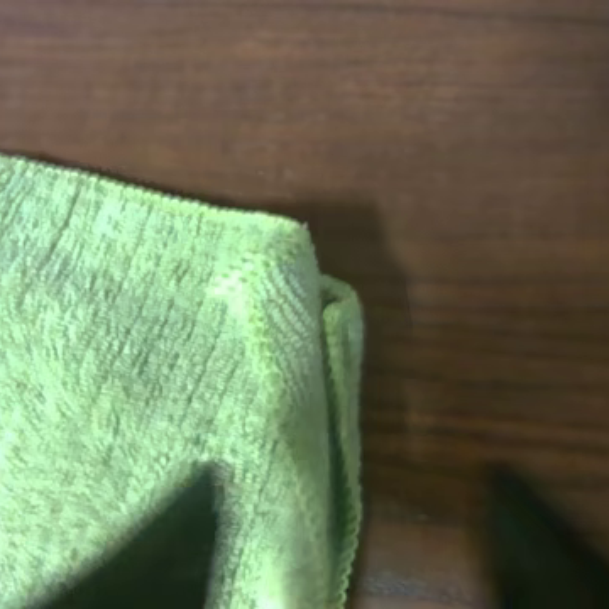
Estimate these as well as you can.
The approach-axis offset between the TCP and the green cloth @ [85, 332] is 5 cm.
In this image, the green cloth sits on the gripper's left.
